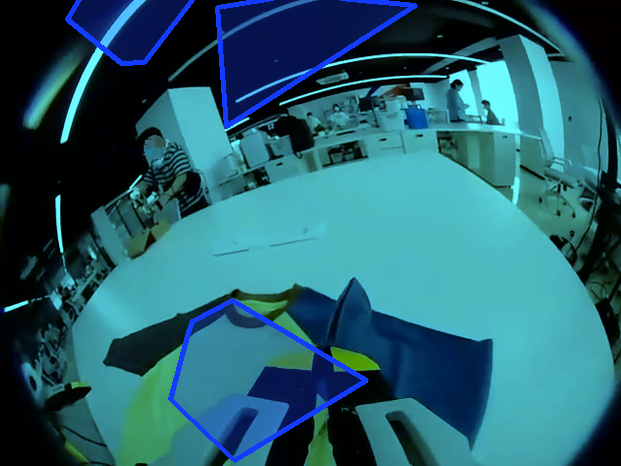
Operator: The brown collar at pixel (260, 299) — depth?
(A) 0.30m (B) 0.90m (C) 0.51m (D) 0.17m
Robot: A
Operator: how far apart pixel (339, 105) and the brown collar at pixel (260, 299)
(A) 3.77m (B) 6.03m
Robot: B
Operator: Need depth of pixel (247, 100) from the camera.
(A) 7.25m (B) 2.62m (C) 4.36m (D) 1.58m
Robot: C
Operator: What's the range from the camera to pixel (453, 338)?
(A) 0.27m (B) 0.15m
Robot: B
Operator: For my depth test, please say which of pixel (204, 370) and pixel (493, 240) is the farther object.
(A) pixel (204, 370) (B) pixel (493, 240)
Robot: B
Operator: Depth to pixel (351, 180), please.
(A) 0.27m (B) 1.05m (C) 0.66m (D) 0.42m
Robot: C
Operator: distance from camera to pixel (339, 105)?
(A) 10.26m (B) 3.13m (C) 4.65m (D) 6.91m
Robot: C
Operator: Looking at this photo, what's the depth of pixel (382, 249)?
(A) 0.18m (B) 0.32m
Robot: B
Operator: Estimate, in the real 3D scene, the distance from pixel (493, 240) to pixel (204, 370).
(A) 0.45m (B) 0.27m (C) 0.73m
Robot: A
